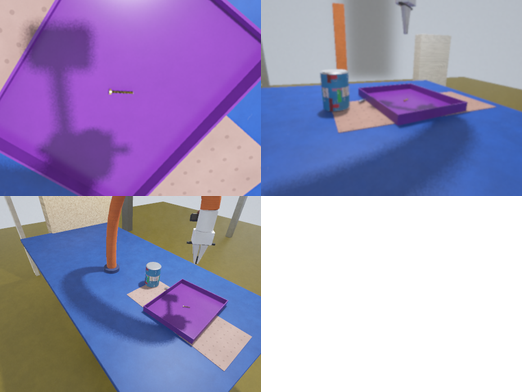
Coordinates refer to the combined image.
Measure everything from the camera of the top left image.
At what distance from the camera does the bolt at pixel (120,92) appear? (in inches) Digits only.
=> 13.5
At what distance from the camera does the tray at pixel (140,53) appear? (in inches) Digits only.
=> 13.1
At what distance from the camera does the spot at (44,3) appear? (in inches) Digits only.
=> 12.0
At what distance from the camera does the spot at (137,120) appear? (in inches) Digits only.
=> 14.4
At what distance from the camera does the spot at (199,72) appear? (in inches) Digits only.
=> 13.7
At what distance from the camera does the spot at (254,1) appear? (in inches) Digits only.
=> 12.9
